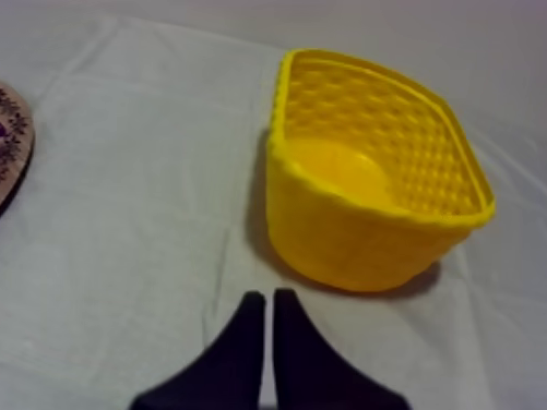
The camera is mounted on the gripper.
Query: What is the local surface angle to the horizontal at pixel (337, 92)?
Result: roughly 82 deg
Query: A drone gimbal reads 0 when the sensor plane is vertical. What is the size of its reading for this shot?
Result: roughly 44 deg
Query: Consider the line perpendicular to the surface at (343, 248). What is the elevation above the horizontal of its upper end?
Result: roughly 8 deg
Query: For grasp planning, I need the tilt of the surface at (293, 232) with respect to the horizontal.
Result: roughly 79 deg
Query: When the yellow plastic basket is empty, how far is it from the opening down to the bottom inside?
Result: roughly 11 centimeters
